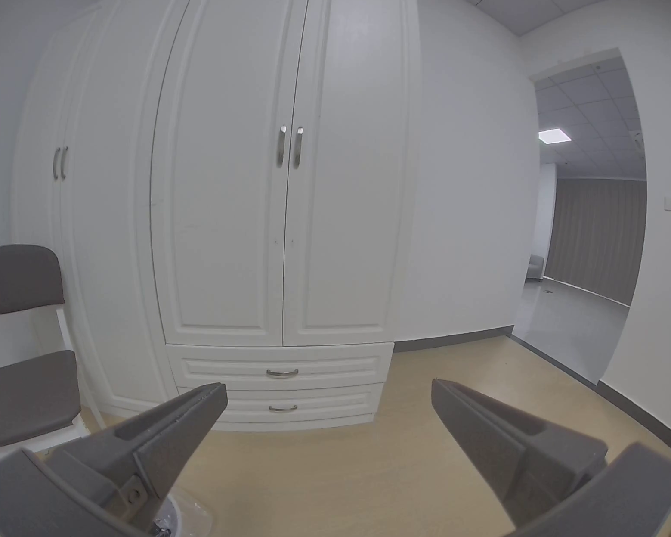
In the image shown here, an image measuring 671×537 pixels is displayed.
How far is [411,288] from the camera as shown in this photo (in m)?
1.398

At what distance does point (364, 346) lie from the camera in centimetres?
75.8

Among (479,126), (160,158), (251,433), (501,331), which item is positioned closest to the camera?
(160,158)

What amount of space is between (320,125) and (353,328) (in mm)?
636

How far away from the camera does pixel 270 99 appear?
1.694 feet

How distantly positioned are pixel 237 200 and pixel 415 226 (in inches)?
41.00

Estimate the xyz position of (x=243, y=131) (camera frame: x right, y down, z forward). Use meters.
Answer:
(-0.246, -0.373, 0.523)

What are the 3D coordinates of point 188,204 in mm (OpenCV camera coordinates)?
(-406, -181, 534)

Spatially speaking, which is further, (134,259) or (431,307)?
(431,307)

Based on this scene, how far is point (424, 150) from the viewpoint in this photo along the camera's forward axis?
3.892ft

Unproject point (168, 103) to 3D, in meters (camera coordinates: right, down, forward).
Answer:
(-0.466, -0.474, 0.446)

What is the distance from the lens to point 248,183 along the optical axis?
0.562m

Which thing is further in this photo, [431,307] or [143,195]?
[431,307]

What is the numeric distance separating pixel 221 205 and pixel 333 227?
1.059 feet

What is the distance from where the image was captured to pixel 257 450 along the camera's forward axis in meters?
0.688

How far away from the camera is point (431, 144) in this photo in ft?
3.918

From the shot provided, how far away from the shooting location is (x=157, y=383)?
0.621 meters

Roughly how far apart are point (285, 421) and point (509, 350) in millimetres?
1824

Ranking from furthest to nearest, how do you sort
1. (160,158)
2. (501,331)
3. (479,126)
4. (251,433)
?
(501,331), (479,126), (251,433), (160,158)

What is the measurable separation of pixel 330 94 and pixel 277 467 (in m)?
1.249

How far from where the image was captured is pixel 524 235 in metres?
1.565

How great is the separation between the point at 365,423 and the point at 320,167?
41.01 inches
